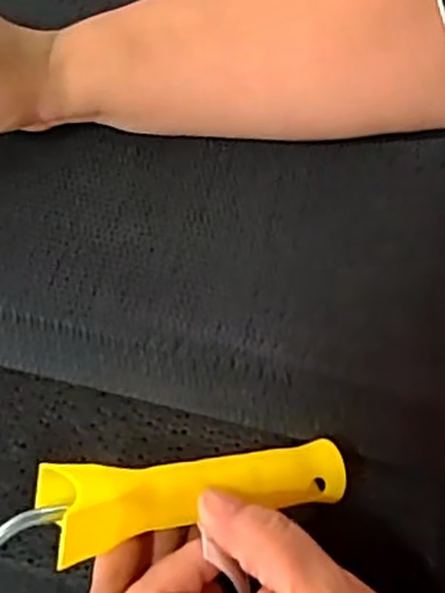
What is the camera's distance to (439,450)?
37.7 centimetres

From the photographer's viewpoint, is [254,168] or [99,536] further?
[254,168]

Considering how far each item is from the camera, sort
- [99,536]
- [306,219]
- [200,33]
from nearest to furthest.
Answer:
[99,536], [200,33], [306,219]

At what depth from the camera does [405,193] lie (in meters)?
0.40

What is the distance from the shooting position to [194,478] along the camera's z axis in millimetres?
325

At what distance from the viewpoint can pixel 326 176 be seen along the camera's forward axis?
1.337 feet

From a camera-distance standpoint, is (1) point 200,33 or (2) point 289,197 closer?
(1) point 200,33

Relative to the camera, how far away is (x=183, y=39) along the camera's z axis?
0.36 metres

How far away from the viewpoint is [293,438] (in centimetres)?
37.8

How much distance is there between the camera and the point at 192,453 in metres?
0.38

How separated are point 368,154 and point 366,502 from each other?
0.571 ft

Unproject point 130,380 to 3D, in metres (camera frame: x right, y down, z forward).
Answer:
(-0.046, 0.041, 0.385)

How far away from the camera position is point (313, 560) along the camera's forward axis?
0.998 ft

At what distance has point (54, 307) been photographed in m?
0.39

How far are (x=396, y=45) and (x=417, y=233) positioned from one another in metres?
0.10

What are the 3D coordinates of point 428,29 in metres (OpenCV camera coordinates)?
(0.096, -0.124, 0.351)

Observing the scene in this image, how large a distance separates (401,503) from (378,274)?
10.8 cm

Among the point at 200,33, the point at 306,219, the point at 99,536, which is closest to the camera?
the point at 99,536

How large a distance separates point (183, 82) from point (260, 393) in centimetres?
15.7

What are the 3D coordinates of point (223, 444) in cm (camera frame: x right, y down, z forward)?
(0.0, 6.9, 38.0)

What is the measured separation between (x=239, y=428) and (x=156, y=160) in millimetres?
147

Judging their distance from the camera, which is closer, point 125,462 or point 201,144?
point 125,462

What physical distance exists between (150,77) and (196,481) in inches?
7.46
